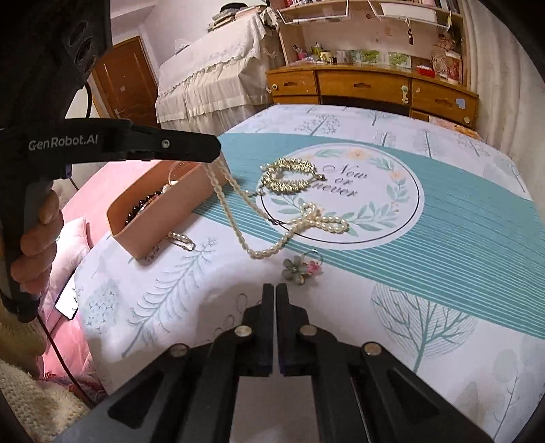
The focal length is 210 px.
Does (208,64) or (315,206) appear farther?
(208,64)

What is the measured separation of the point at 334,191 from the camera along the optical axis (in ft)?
0.728

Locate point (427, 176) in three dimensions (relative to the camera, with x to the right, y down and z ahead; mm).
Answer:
(200, -75, 208)

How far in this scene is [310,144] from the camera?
0.311m

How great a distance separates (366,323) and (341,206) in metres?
0.121

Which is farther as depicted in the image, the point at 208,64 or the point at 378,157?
the point at 208,64

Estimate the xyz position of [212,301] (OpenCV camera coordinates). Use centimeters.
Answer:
(-5.2, 5.7, 16.5)

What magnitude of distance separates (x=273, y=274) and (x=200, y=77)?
1.743 metres

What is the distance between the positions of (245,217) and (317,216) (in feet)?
0.254

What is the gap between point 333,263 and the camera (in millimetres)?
164

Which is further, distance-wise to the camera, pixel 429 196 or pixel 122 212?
pixel 122 212

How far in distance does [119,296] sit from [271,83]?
4.328 ft

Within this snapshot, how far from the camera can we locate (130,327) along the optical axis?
0.521 ft

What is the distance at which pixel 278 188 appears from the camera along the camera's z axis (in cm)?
24.1

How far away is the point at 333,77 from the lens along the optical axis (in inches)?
32.05

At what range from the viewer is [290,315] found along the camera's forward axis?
0.301ft

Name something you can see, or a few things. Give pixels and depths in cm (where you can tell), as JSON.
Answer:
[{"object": "pearl clip", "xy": [180, 238], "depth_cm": 22.7}, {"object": "flower ring", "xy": [301, 267]}, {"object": "pearl necklace", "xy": [235, 225]}]

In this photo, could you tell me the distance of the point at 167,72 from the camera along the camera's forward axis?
1.481 meters
